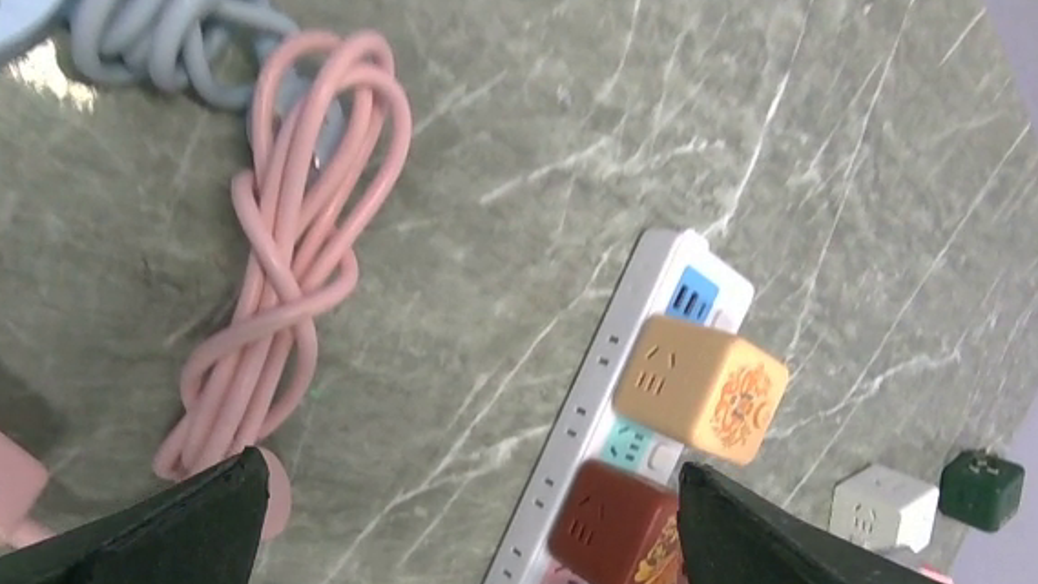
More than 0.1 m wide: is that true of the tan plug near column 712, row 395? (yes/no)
No
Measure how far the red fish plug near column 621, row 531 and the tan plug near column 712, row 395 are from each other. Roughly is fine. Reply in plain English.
It comes to 0.08 m.
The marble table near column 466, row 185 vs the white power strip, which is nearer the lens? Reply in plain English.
Closer: the marble table
